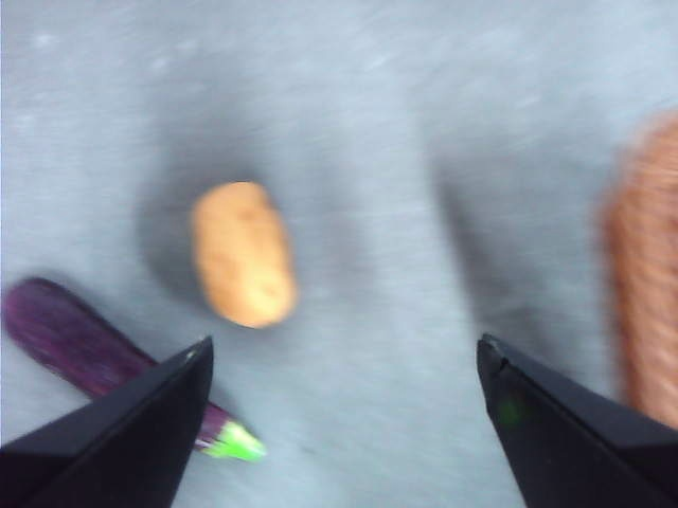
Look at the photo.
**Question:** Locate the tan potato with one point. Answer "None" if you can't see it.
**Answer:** (245, 255)

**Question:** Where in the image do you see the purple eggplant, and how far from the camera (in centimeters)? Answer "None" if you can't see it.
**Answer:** (73, 344), 27 cm

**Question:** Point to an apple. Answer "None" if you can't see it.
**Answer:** None

